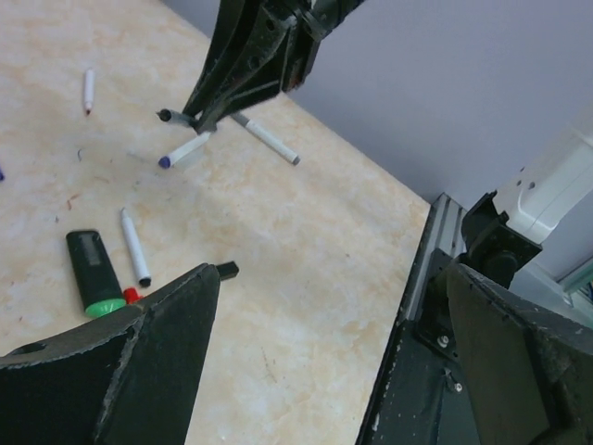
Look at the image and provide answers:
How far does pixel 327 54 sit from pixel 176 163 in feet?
1.416

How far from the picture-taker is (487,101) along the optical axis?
2.211 ft

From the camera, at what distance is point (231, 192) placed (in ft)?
1.556

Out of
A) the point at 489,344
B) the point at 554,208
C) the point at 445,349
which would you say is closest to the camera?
the point at 489,344

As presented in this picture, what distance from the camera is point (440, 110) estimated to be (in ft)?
2.343

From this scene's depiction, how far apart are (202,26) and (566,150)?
73.2 cm

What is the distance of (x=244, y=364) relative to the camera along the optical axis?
1.088 feet

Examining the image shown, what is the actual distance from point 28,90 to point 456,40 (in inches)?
24.15

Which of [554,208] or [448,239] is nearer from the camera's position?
[554,208]

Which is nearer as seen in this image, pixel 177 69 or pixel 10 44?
pixel 10 44

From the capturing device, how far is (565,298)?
706mm

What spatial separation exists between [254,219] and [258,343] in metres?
0.156

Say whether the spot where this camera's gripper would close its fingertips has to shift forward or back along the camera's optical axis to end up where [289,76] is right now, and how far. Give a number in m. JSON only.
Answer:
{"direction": "forward", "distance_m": 0.169}

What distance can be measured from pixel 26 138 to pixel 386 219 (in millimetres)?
450

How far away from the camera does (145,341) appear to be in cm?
9.4

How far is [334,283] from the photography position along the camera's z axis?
0.451 metres

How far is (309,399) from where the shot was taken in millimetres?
336

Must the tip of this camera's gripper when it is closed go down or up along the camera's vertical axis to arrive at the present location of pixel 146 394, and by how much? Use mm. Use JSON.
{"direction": "down", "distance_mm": 20}

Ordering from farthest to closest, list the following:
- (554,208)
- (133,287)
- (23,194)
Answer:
(554,208)
(23,194)
(133,287)

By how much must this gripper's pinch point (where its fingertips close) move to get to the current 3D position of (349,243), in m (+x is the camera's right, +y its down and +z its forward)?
(0.057, 0.008, 0.368)

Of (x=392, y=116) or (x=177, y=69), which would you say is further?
(x=392, y=116)

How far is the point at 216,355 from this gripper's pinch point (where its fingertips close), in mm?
212

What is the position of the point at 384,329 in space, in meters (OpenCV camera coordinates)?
(0.097, 0.118, 0.435)

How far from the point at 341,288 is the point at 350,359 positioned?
86 mm

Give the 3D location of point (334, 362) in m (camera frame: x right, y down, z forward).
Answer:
(0.037, 0.131, 0.375)

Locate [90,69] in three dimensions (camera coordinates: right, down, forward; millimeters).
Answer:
(-244, -181, 495)

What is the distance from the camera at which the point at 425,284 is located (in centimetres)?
51.9
